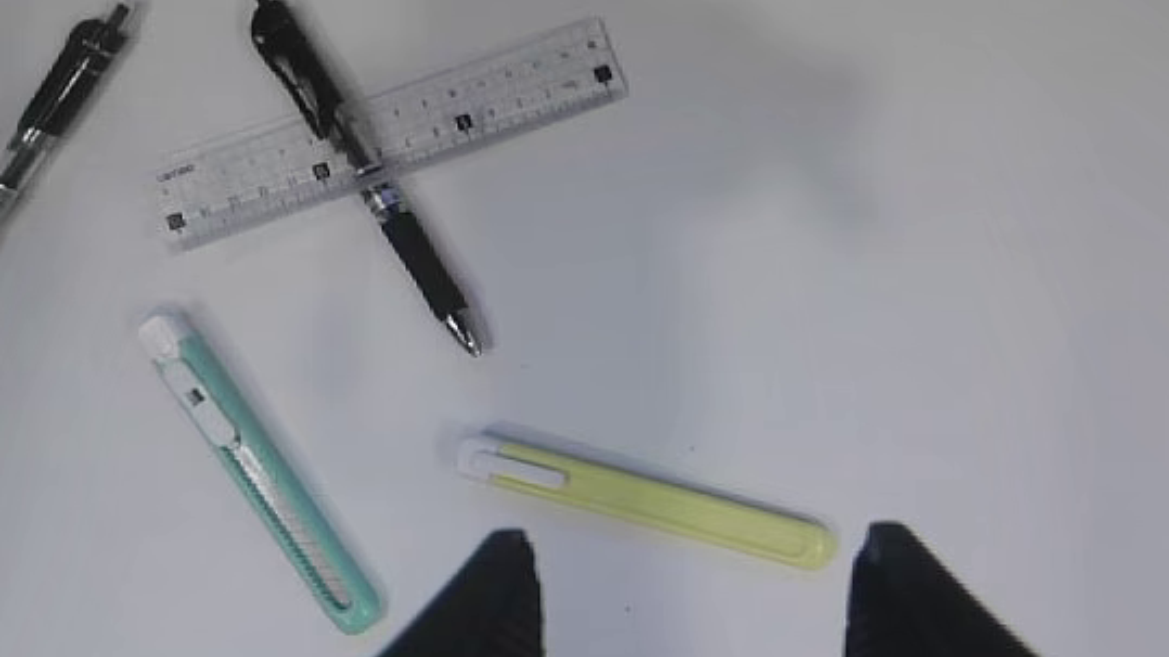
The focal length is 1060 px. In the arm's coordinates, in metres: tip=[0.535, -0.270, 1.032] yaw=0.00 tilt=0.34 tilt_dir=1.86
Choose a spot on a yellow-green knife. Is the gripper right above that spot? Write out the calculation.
Yellow-green knife: at (647, 499)
Going straight down, the gripper lands at: (746, 340)
Gap right in the image ≈ -0.032 m
Gap up in the image ≈ -0.052 m
Image right, in the arm's axes = (cos(yaw), sin(yaw)) = (cos(0.00), sin(0.00)) = (1.000, 0.000)
Image up, in the arm's axes = (-sin(yaw), cos(yaw)) = (0.000, 1.000)
Move = gap right · image right + gap up · image up = -0.032 · (1.000, 0.000) + (-0.052) · (0.000, 1.000) = (-0.032, -0.052) m
Target = tip + move = (0.535, -0.270) + (-0.032, -0.052) = (0.503, -0.322) m
Length of the move = √((-0.032)² + (-0.052)²) = 0.061 m
Lined up (within 0.02 m)? 0.061 ≥ 0.02, so no
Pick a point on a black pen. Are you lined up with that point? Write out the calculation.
Black pen: at (365, 165)
Going straight down, the gripper lands at: (746, 340)
Gap right in the image ≈ -0.128 m
Gap up in the image ≈ 0.059 m
Image right, in the arm's axes = (cos(yaw), sin(yaw)) = (cos(0.00), sin(0.00)) = (1.000, 0.000)
Image up, in the arm's axes = (-sin(yaw), cos(yaw)) = (0.000, 1.000)
Move = gap right · image right + gap up · image up = -0.128 · (1.000, 0.000) + 0.059 · (0.000, 1.000) = (-0.128, 0.059) m
Target = tip + move = (0.535, -0.270) + (-0.128, 0.059) = (0.407, -0.211) m
Length of the move = √((-0.128)² + 0.059²) = 0.141 m
Lined up (within 0.02 m)? 0.141 ≥ 0.02, so no
